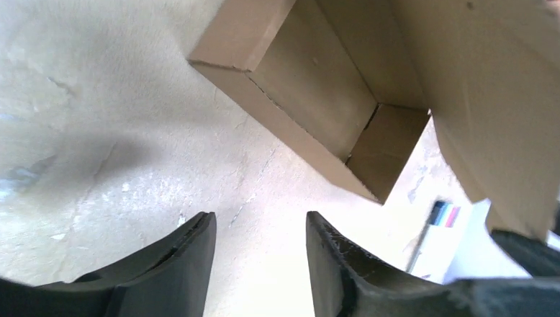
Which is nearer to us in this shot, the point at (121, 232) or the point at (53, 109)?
the point at (53, 109)
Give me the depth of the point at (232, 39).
15.0 centimetres
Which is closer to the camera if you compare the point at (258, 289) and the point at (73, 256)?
the point at (73, 256)
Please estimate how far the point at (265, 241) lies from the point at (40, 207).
15.6 centimetres
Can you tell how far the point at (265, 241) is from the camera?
25.1 centimetres
